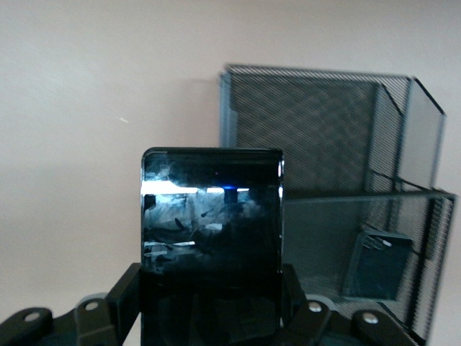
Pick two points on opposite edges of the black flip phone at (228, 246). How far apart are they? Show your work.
Real span ≈ 7.0 cm
Edge pixels: (141, 246), (281, 246)
Apparent span = 281 − 141 = 140 px
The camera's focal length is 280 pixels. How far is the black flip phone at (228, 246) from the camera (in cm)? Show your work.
Distance = focal length × real span / apparent span = 280 × 7.0 / 140 = 14.0 cm
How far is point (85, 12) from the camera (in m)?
0.337
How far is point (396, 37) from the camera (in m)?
0.411
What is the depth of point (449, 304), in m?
0.538
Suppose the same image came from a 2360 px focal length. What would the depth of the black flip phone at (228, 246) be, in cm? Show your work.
Distance = focal length × real span / apparent span = 2360 × 7.0 / 140 = 118.0 cm
